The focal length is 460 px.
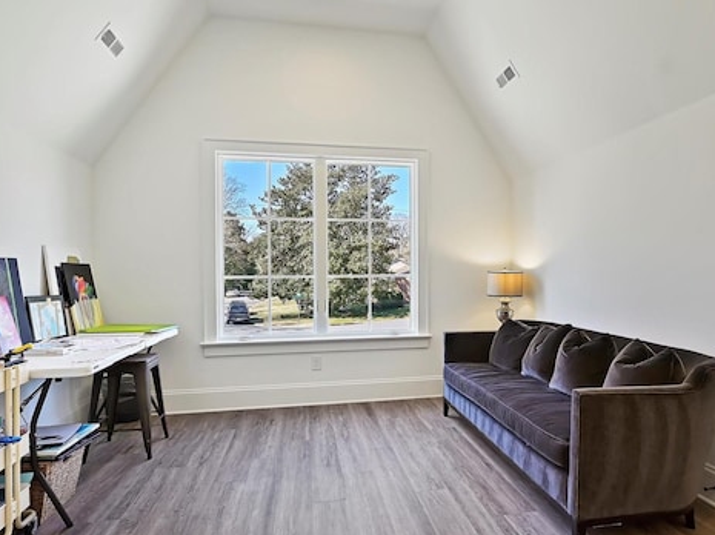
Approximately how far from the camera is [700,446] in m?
2.05

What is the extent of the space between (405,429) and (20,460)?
7.96ft

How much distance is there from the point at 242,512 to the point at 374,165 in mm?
3303

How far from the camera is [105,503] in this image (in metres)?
2.60

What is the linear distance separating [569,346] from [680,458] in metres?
1.06

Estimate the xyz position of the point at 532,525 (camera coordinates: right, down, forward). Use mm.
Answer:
(888, 1302, 2198)

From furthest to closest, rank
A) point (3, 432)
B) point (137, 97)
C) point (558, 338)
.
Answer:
1. point (137, 97)
2. point (558, 338)
3. point (3, 432)

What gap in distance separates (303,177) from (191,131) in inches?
41.1

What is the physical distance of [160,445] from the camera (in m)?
3.49

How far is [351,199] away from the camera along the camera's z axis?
463cm

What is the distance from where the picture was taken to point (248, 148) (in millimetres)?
4416

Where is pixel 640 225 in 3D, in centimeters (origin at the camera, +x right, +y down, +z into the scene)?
(190, -28, 297)

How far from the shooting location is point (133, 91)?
4011 mm

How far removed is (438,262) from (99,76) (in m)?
3.12

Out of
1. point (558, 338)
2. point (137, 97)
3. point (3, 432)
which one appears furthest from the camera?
point (137, 97)

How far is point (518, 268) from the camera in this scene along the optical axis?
464 centimetres

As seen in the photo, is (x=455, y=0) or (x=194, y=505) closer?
(x=194, y=505)

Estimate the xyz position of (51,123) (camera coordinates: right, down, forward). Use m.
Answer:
(-2.08, -0.97, 3.44)

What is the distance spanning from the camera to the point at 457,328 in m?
4.63

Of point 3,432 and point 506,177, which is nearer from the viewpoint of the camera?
point 3,432

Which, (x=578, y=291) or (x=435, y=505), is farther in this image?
(x=578, y=291)

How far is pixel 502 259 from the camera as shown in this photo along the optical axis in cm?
474

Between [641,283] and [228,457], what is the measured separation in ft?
9.99
